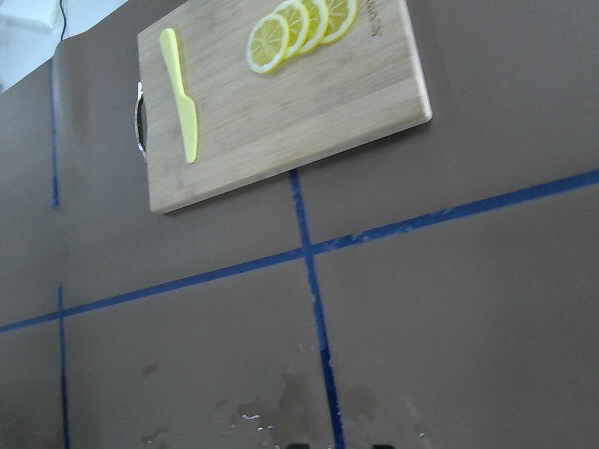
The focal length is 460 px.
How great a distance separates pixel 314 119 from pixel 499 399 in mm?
278

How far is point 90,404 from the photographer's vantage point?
581 millimetres

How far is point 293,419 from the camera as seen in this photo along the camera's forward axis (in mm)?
425

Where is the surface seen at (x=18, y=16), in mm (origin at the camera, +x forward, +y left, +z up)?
(1005, 613, 454)

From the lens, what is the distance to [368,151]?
1.366ft

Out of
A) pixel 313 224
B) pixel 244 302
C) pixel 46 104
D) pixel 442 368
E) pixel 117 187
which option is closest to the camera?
pixel 442 368

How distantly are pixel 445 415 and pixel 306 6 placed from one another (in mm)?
379

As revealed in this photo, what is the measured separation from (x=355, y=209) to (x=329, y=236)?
0.04 metres

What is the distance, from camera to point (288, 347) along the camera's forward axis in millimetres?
437

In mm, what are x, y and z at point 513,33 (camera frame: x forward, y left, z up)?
(361, -168, 150)

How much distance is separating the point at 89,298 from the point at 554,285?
53.8 cm

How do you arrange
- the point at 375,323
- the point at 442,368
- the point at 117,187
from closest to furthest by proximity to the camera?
1. the point at 442,368
2. the point at 375,323
3. the point at 117,187

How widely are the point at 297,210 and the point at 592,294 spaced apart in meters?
0.25

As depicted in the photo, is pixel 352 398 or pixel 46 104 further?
pixel 46 104

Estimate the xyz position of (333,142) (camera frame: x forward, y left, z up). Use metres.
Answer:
(0.417, -0.031, 0.074)

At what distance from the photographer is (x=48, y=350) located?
25.31 inches

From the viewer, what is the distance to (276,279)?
453mm

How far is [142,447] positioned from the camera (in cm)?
52.4

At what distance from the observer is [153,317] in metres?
0.54

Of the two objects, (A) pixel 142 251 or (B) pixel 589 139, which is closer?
(B) pixel 589 139

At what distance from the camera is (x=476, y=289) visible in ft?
1.16

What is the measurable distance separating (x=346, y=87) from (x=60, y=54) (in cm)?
52.2

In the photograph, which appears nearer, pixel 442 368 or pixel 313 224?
pixel 442 368
